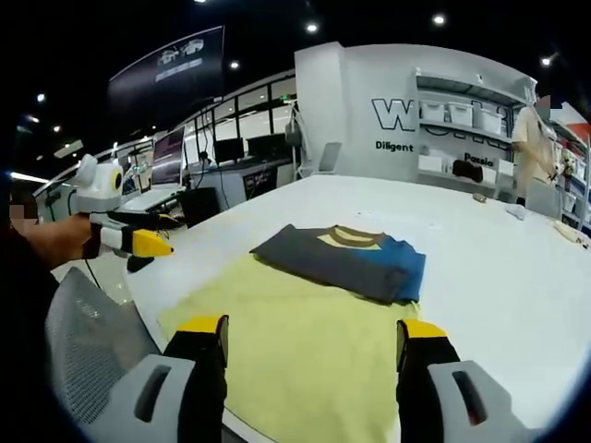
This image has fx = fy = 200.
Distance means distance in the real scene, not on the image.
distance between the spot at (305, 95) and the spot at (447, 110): 1.90 m
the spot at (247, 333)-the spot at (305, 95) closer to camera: the spot at (247, 333)
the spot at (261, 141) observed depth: 3.49 m
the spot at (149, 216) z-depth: 0.25 m
